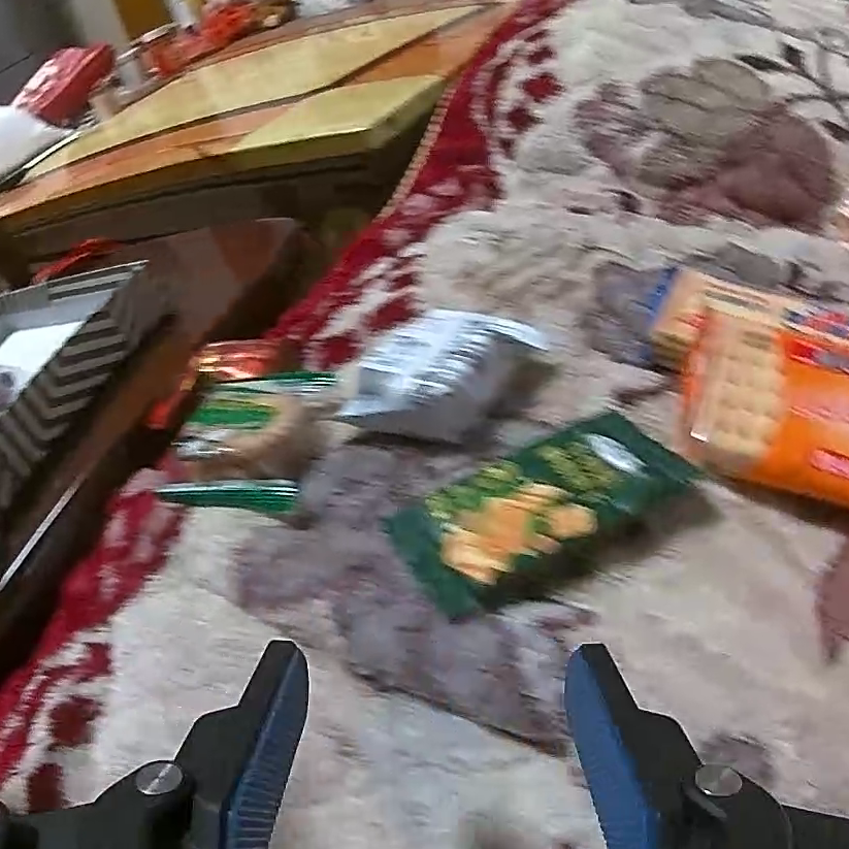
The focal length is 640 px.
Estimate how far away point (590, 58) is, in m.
0.352
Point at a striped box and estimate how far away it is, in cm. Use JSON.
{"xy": [59, 381], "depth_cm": 28.8}
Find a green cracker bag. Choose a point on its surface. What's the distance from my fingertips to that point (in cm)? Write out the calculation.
Where the fingertips would meet: pixel (439, 685), depth ≈ 12.9 cm
Green cracker bag: pixel (534, 510), depth ≈ 19.5 cm
Forward = object depth - fingertip depth = 19.5 - 12.9 = 6.6 cm
Right of the fingertips ≈ 3.0 cm
Down from the fingertips ≈ -3.6 cm
Total distance = √(forward² + right² + down²) = √(6.6² + 3.0² + (-3.6)²) = 8.1 cm
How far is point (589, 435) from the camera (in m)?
0.215
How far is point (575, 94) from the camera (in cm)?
35.5
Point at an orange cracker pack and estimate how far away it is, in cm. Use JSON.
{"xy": [833, 433], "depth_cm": 18.0}
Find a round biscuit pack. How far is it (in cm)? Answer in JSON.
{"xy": [246, 424], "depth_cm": 23.9}
